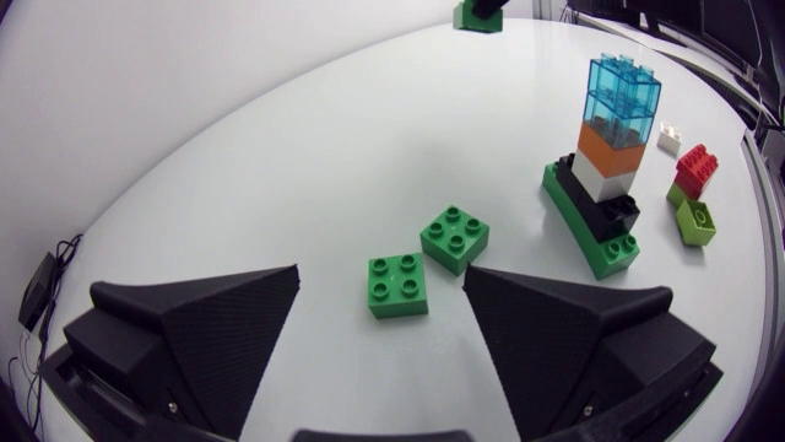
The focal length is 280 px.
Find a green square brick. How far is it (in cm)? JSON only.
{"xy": [396, 276], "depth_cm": 15.3}
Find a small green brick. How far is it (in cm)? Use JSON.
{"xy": [467, 22], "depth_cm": 16.1}
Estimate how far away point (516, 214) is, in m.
0.185
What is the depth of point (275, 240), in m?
0.221
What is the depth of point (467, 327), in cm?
13.8
